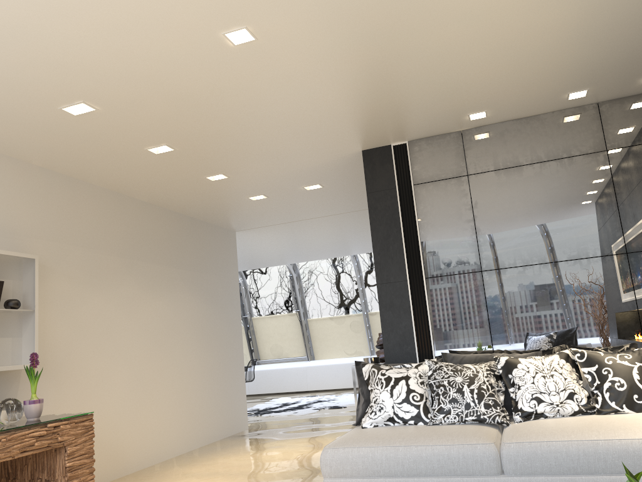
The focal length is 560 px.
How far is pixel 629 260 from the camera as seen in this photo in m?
4.50

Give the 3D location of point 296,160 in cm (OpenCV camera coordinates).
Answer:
(-25, -80, 553)

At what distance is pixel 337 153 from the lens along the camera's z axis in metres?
5.42

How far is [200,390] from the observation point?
6.98m

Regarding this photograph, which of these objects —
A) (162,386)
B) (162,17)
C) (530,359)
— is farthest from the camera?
(162,386)

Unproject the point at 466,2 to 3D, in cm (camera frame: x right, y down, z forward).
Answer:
(82, -134, 313)

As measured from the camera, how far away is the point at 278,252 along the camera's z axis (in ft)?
35.2

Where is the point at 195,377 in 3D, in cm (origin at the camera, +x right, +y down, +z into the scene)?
(-156, 169, 690)

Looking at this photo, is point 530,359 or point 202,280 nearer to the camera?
point 530,359

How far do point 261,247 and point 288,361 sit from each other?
4775 millimetres

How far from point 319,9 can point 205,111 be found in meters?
1.47

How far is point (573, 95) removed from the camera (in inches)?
179

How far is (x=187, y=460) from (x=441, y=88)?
4.59 m

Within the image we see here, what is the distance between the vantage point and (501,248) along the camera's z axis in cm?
484

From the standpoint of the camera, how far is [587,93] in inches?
179

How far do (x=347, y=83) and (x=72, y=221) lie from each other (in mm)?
3042

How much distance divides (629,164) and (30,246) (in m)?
5.11

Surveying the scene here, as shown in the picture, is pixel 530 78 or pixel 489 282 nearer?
pixel 530 78

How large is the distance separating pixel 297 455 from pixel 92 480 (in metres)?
2.23

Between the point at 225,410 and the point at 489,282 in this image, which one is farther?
the point at 225,410

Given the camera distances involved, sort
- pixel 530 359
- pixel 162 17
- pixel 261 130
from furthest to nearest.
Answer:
pixel 261 130, pixel 530 359, pixel 162 17

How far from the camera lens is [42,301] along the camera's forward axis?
4.84 metres

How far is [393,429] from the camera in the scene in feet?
12.9
